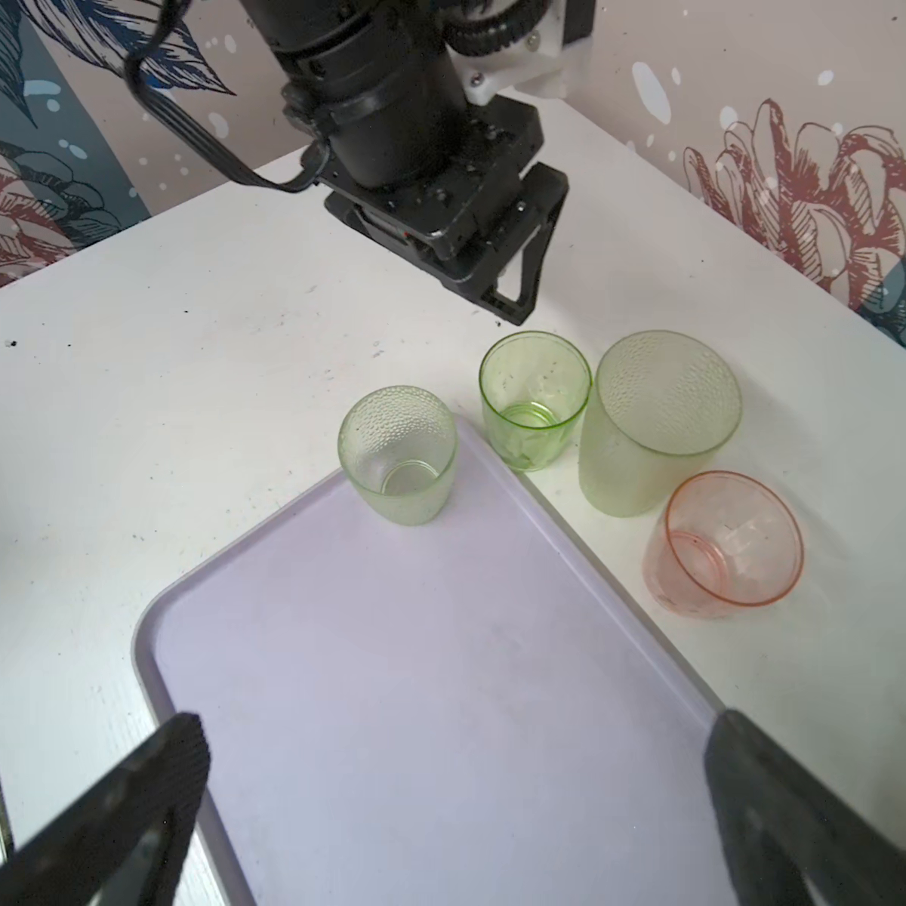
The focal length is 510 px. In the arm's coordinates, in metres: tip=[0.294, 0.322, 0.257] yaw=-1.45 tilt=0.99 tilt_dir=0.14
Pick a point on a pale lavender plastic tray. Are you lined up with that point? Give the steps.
Pale lavender plastic tray: at (457, 725)
Spot straight below the gripper: (465, 752)
Gap right in the image ~ -0.005 m
Gap up in the image ~ 0.014 m
Image right, in the arm's axes = (cos(yaw), sin(yaw)) = (cos(-1.45), sin(-1.45)) = (0.121, -0.993)
Image up, in the arm's axes = (-sin(yaw), cos(yaw)) = (0.993, 0.121)
Move = gap right * image right + gap up * image up = -0.005 * (0.121, -0.993) + 0.014 * (0.993, 0.121) = (0.013, 0.007) m
Target = tip + move = (0.294, 0.322) + (0.013, 0.007) = (0.307, 0.329) m
Length of the move = sqrt(0.013**2 + 0.007**2) = 0.015 m
Lined up (within 0.02 m)? 0.015 < 0.02, so yes
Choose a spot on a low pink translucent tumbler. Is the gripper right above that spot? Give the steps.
Low pink translucent tumbler: at (724, 552)
Spot straight below the gripper: (465, 752)
Gap right in the image ~ 0.175 m
Gap up in the image ~ 0.108 m
Image right, in the arm's axes = (cos(yaw), sin(yaw)) = (cos(-1.45), sin(-1.45)) = (0.121, -0.993)
Image up, in the arm's axes = (-sin(yaw), cos(yaw)) = (0.993, 0.121)
Move = gap right * image right + gap up * image up = 0.175 * (0.121, -0.993) + 0.108 * (0.993, 0.121) = (0.128, -0.161) m
Target = tip + move = (0.294, 0.322) + (0.128, -0.161) = (0.422, 0.161) m
Length of the move = sqrt(0.128**2 + (-0.161)**2) = 0.206 m
Lined up (within 0.02 m)? 0.206 >= 0.02, so no
